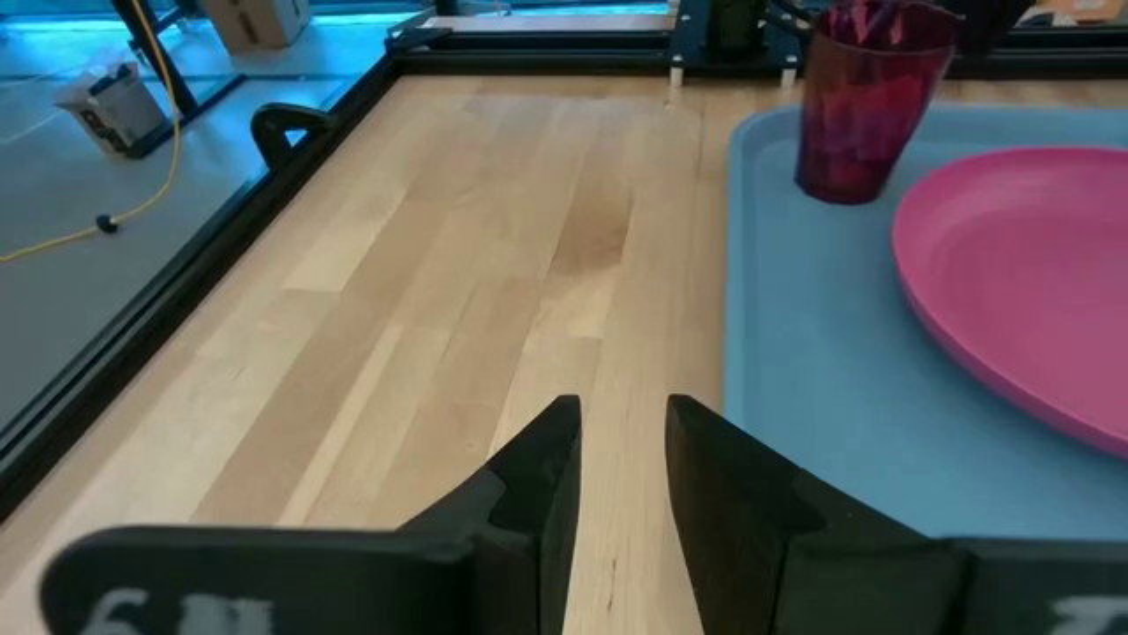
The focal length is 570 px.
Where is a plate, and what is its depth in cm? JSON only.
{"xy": [1012, 219], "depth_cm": 38.1}
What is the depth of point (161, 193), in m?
2.30
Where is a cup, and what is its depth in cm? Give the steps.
Position in the image: (899, 27)
Opposite edges: (806, 78), (921, 117)
Span in the image = √((921 - 806)² + (117 - 78)²) = 121 px
Real span ≈ 7.7 cm
Depth = focal length · real span / span in the image = 570 · 7.7 / 121 = 36.3 cm
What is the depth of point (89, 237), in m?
2.13
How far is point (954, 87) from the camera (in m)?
0.52
